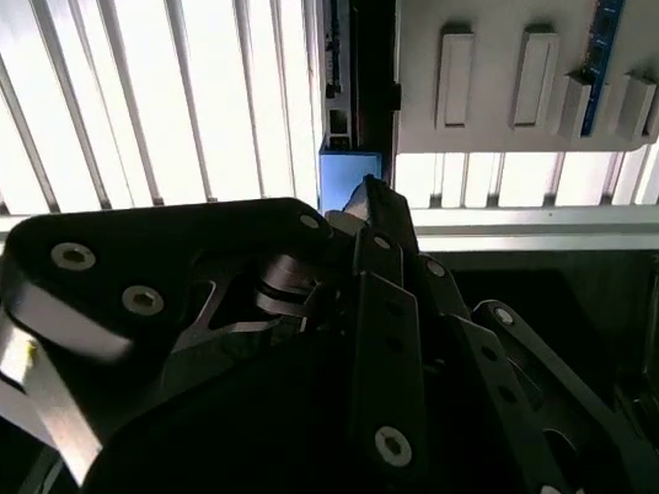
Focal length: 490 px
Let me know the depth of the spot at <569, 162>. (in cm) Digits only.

31.7

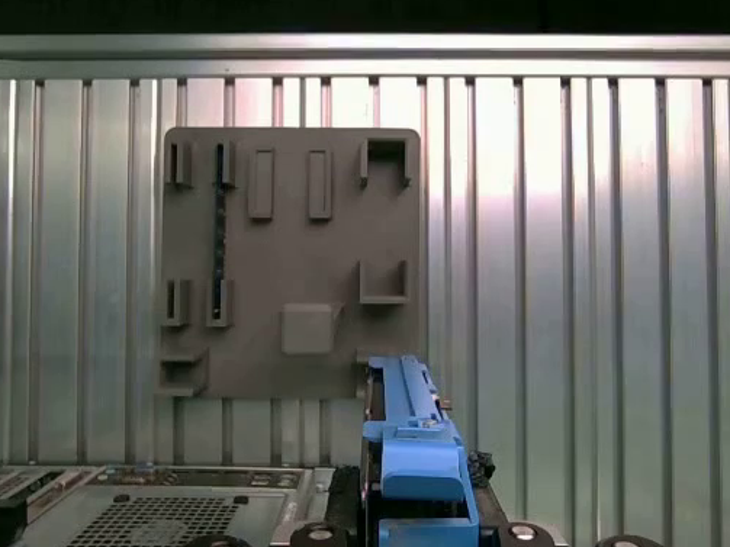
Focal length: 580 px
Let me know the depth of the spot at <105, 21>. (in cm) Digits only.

126.2

